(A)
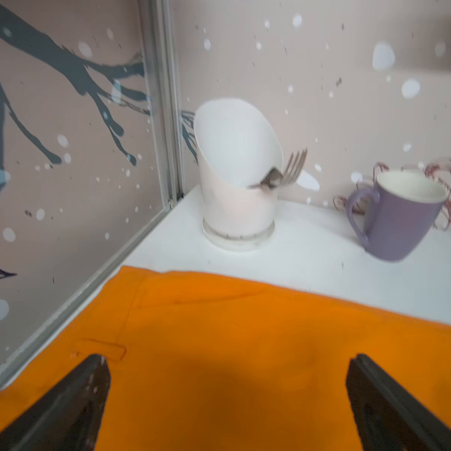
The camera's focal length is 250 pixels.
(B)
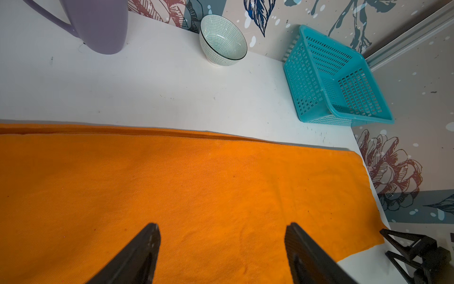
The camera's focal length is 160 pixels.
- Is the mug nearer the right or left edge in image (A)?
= right
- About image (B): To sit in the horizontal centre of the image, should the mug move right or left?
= right
